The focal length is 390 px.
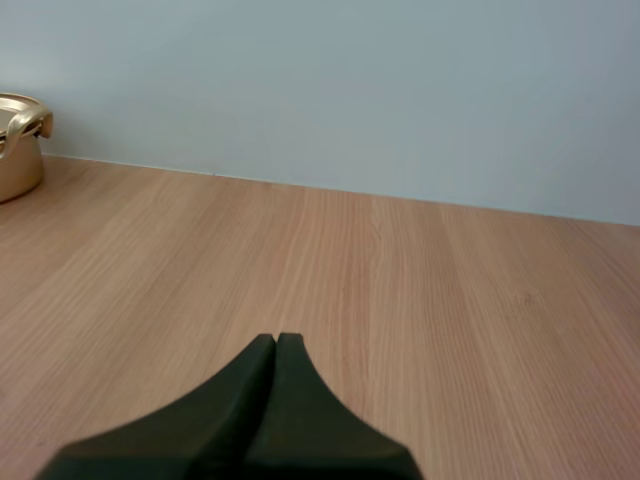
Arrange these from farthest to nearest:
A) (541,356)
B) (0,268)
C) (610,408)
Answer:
(0,268), (541,356), (610,408)

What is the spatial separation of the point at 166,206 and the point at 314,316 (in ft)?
0.736

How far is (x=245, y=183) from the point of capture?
482mm

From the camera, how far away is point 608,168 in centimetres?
43.7

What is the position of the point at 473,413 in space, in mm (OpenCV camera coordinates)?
(97, 109, 246)

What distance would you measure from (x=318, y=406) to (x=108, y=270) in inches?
12.39

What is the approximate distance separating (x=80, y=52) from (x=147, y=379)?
38.0cm

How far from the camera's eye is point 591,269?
389mm

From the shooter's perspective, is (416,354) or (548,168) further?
(548,168)

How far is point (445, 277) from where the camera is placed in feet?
1.183

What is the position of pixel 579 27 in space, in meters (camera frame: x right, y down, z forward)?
(0.243, -0.205, 0.363)

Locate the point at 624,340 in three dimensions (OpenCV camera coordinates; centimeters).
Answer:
(24.5, 7.8, 31.1)

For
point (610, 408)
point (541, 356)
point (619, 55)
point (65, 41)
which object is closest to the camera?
point (610, 408)

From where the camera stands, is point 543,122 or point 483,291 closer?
point 483,291

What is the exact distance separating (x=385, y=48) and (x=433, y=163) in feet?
0.456

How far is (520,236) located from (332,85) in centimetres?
26.6

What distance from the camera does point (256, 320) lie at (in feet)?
0.976

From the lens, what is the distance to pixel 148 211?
412 millimetres

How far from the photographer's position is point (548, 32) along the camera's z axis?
0.367m

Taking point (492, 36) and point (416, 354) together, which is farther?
point (492, 36)

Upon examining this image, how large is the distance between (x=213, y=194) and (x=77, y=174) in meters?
0.173

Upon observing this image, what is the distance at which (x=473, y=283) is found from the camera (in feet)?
1.166

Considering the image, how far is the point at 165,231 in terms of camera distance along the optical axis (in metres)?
0.383
